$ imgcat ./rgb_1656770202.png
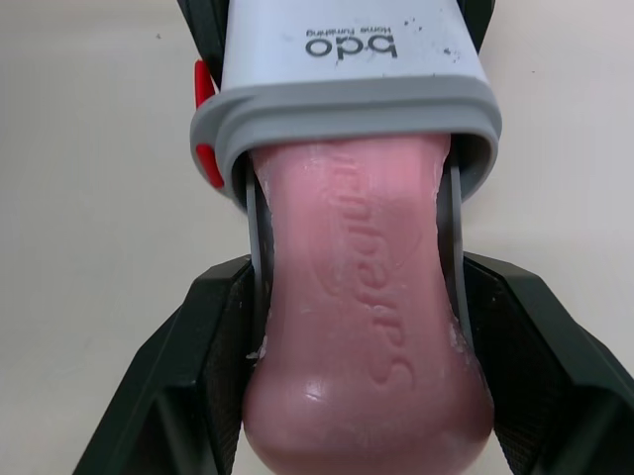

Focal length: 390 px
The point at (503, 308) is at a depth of 73 mm.
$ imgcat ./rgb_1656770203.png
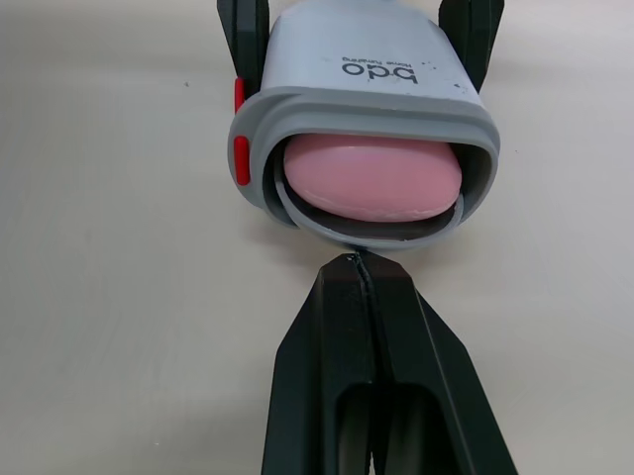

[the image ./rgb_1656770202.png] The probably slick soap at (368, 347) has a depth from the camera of 68 mm.
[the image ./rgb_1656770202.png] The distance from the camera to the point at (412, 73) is 79 mm.
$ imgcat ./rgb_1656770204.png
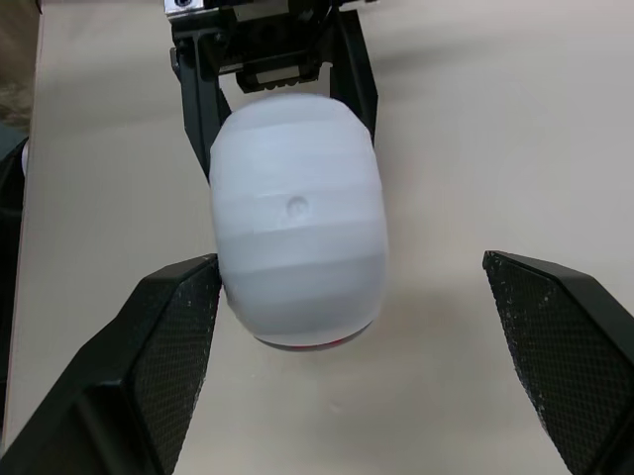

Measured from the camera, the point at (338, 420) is 139 mm away.
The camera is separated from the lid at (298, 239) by 87 mm.
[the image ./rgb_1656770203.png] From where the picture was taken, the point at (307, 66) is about 105 mm away.
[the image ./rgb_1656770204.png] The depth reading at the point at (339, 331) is 93 mm.
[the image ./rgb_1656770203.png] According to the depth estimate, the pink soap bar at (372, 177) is 100 mm from the camera.
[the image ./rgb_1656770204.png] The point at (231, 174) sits 95 mm from the camera.
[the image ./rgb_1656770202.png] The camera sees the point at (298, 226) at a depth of 76 mm.
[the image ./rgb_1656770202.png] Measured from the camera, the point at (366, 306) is 69 mm away.
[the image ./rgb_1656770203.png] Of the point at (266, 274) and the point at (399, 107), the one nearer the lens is the point at (399, 107).
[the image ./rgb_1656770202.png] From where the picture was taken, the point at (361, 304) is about 70 mm away.
